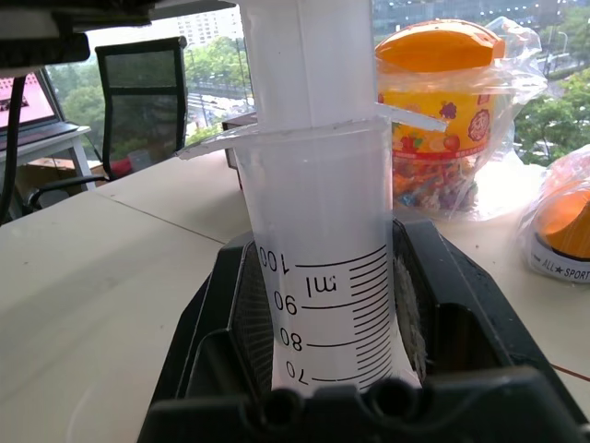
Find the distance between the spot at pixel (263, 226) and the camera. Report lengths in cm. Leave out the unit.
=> 8.1
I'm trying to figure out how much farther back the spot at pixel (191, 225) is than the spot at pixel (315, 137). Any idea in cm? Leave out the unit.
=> 39.0
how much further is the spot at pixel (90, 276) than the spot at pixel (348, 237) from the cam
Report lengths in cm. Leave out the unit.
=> 29.5
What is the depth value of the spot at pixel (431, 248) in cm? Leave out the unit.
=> 7.2
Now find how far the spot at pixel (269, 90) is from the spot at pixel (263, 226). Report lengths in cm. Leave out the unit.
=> 2.8
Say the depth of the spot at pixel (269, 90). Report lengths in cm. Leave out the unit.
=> 7.3
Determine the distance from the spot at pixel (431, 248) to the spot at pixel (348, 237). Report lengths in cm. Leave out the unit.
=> 1.6
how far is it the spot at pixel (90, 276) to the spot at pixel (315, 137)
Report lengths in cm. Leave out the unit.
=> 37.3
